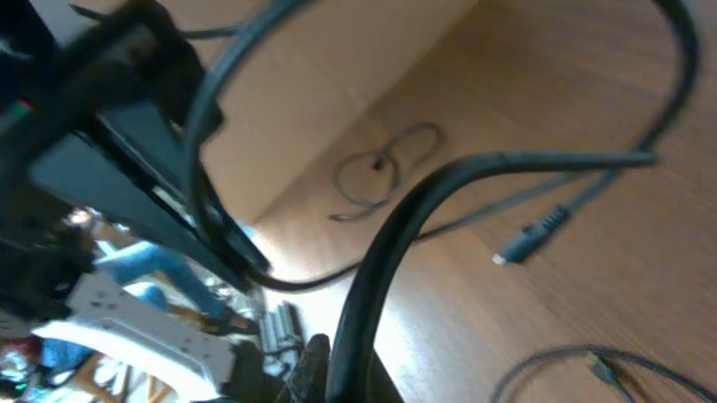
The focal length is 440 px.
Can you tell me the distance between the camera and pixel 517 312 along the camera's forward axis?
488 millimetres

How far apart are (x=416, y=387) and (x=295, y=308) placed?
0.980ft

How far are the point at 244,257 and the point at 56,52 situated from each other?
96 millimetres

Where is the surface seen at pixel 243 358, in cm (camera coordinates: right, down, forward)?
(-13.8, 18.7, 51.6)

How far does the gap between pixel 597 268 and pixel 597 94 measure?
26.3 centimetres

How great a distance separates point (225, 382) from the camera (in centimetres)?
48.2

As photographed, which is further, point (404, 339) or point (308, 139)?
point (308, 139)

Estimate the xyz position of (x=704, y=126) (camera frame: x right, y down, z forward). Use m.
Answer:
(0.370, -0.080, 0.472)

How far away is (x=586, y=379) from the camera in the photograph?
0.407 m

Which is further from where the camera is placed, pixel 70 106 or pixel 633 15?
pixel 633 15

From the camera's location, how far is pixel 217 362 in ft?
1.588

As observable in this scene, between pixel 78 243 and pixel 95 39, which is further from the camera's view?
pixel 78 243

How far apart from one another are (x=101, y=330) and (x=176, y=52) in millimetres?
325

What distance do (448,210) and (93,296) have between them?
1.518 ft

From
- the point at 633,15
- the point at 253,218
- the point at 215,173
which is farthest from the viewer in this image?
the point at 253,218

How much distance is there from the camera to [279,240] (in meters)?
0.926

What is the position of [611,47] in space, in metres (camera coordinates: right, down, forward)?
(0.360, -0.219, 0.623)

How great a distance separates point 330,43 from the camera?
35.93 inches

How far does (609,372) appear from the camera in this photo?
39.3cm

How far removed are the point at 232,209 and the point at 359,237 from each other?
1.397 ft

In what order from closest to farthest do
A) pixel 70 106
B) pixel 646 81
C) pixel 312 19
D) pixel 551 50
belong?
pixel 70 106, pixel 646 81, pixel 551 50, pixel 312 19

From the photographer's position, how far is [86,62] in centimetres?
14.9

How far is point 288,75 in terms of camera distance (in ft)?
3.018
